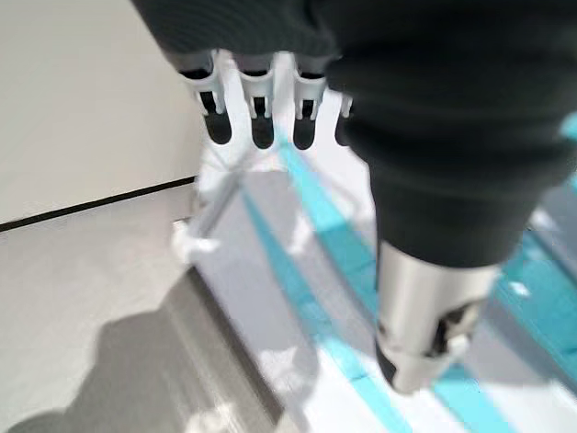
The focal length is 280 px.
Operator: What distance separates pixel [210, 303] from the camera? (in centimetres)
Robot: 64.8
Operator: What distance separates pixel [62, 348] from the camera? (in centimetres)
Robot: 48.5
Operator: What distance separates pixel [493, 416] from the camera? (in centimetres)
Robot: 22.7
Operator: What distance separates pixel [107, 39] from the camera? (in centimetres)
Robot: 41.1
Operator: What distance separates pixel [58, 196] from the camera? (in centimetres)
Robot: 58.2
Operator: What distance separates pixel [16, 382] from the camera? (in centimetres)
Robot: 43.1
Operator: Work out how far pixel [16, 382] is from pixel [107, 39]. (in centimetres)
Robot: 54.6
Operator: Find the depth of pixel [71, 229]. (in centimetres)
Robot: 60.3
